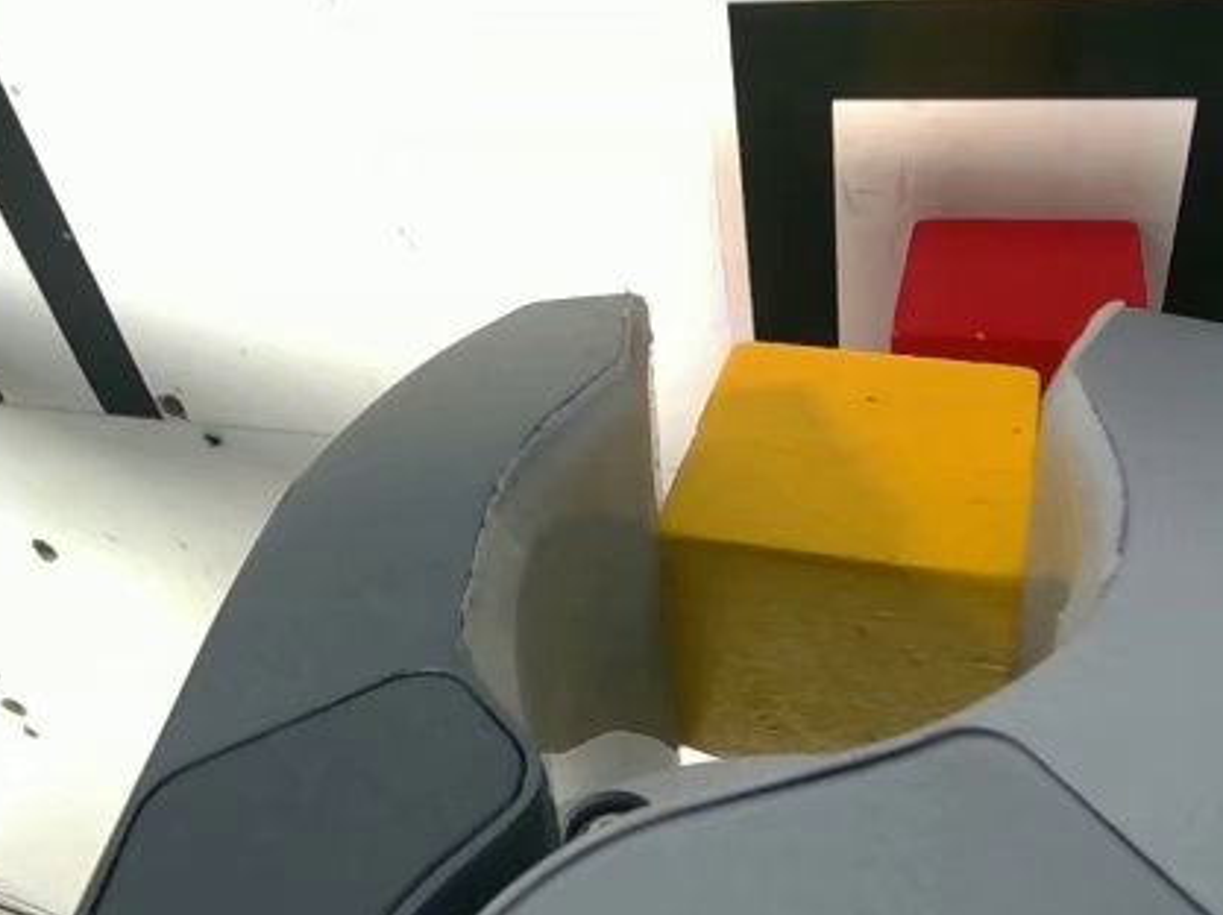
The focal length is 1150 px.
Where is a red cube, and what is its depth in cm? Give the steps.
Position in the image: (1013, 285)
Edges: (899, 299), (1142, 304)
Span in pixels = √((1142 − 899)² + (304 − 299)²) = 243 px
Physical span ≈ 3.9 cm
Depth = focal length × physical span ÷ span in pixels = 1150 × 3.9 ÷ 243 = 18.5 cm
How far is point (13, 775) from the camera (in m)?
0.49
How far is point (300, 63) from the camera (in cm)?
23.4
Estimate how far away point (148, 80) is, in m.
0.25
